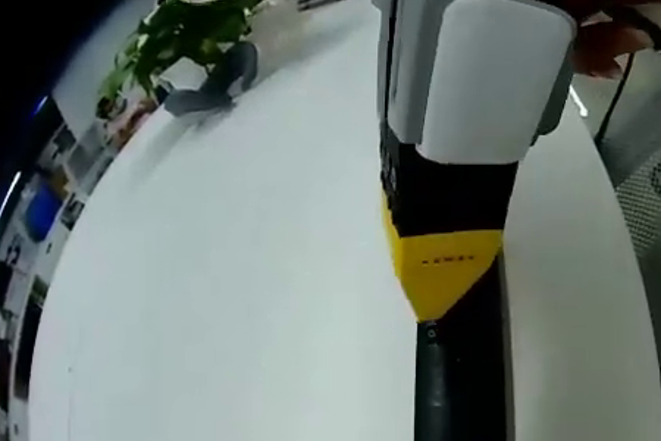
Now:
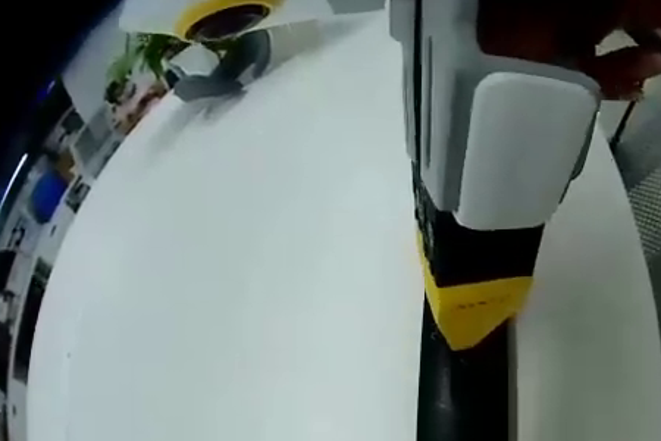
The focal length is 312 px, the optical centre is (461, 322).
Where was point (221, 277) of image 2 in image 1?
[215, 288]
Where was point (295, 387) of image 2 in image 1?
[291, 394]
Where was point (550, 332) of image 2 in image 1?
[541, 330]
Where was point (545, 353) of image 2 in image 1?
[537, 351]
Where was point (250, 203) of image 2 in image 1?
[242, 215]
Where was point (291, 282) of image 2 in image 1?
[284, 291]
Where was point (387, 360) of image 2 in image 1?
[379, 365]
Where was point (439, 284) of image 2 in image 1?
moved
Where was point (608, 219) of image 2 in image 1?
[596, 215]
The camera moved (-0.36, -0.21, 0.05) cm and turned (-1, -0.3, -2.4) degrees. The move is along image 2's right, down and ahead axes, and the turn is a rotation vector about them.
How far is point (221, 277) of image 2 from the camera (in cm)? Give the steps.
Same point in image 1: (215, 288)
Lens distortion: too large to triangulate
Depth by eye ≈ 16.0 cm
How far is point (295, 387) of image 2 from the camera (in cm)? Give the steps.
Same point in image 1: (291, 394)
Lens distortion: too large to triangulate
Depth by eye ≈ 13.8 cm
